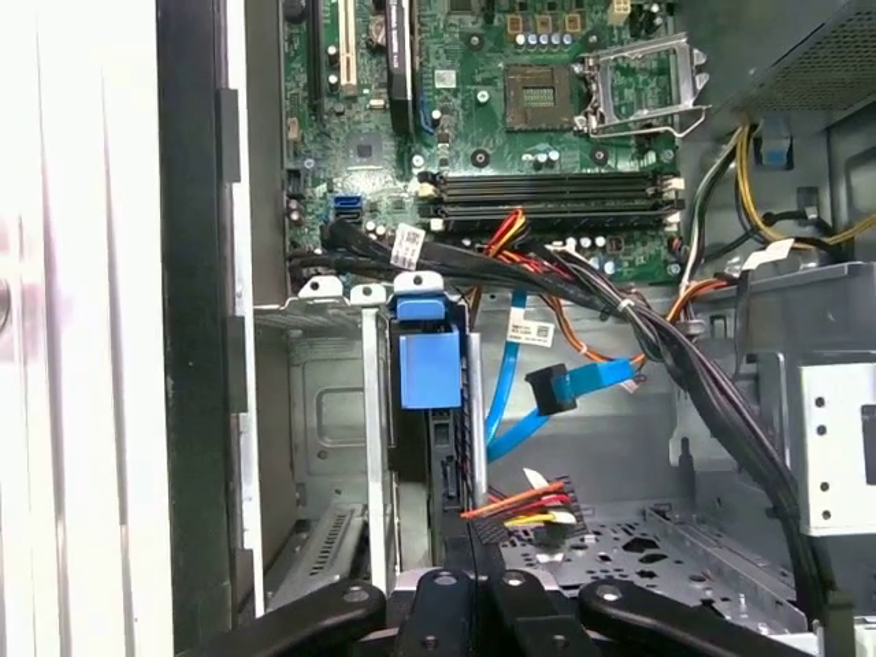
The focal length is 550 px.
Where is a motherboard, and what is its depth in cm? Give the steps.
Pixel: (435, 112)
Endpoints: (286, 141), (675, 141)
Size in the image = 675 − 286 = 389 px
Physical size ≈ 24.2 cm
Depth = focal length × physical size ÷ size in the image = 550 × 24.2 ÷ 389 = 34.2 cm
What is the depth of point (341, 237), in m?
0.280
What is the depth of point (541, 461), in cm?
35.0
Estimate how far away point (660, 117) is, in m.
0.325
